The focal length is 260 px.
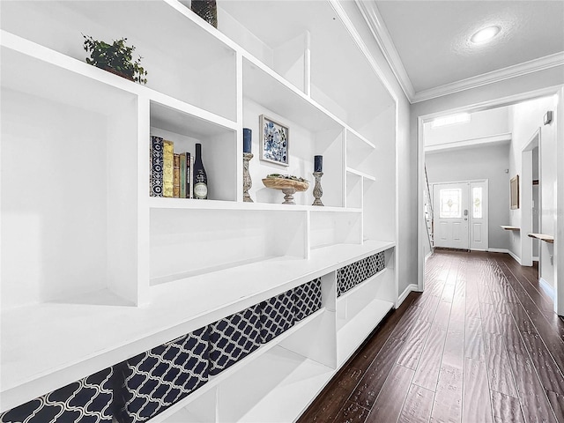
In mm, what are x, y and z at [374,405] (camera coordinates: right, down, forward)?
(496, 1037, 1396)

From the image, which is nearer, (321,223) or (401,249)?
(321,223)

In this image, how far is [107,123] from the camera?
97 cm

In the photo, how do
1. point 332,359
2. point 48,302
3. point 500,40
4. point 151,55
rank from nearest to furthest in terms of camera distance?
point 48,302 → point 151,55 → point 332,359 → point 500,40

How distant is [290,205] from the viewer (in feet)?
4.95

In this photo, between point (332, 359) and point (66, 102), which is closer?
point (66, 102)

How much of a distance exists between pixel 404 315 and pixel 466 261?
153 inches

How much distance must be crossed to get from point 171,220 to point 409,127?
11.0 ft

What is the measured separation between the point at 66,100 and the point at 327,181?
5.55ft

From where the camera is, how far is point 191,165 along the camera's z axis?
1.13 m

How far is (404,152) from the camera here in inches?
128

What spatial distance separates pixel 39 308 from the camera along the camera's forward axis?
2.60 feet

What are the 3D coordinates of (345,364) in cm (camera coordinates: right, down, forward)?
(42, 102, 175)

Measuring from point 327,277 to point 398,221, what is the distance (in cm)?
167

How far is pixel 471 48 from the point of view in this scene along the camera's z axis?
2.51 metres

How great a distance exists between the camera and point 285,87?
146 cm

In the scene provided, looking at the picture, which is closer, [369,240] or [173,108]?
[173,108]

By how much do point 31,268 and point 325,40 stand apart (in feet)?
6.48

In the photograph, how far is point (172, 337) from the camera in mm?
738

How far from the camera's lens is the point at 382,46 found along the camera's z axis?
234cm

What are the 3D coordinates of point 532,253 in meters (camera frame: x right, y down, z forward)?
(5.10, 0.85, 5.32)

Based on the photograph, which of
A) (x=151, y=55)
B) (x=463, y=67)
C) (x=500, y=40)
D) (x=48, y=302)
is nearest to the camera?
(x=48, y=302)

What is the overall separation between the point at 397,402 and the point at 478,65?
3305 mm
